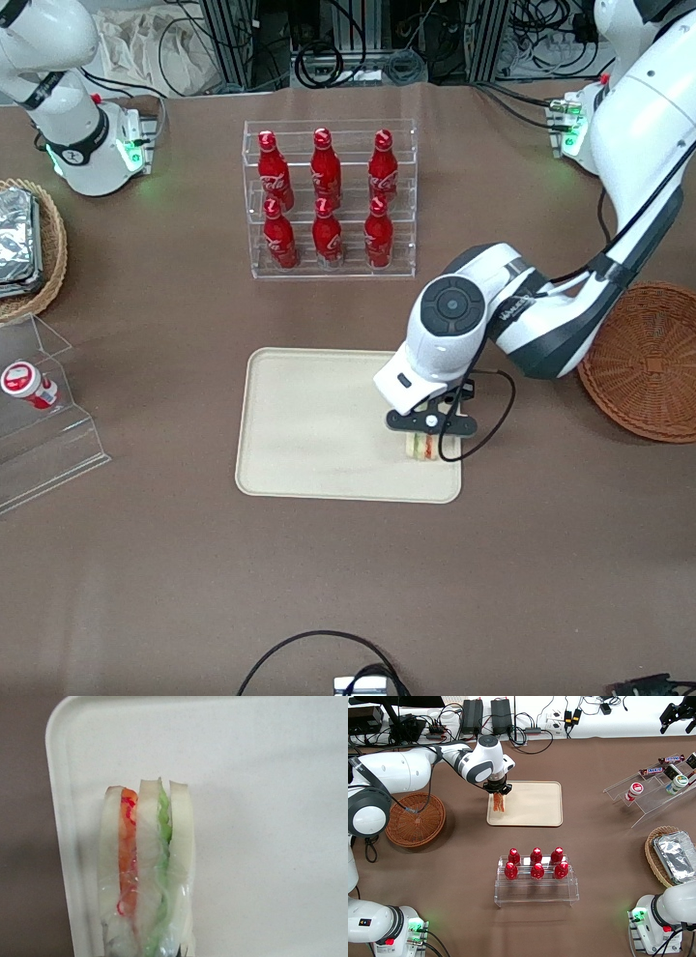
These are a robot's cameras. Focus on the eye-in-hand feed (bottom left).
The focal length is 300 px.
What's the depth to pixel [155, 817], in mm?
Roughly 150mm.
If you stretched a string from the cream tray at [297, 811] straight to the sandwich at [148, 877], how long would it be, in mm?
Roughly 151mm.
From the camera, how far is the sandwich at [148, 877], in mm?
Roughly 129mm.
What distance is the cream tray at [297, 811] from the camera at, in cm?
Roughly 23.1cm.
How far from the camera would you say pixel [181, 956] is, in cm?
Roughly 12.8cm.
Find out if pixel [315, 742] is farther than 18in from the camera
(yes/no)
No.
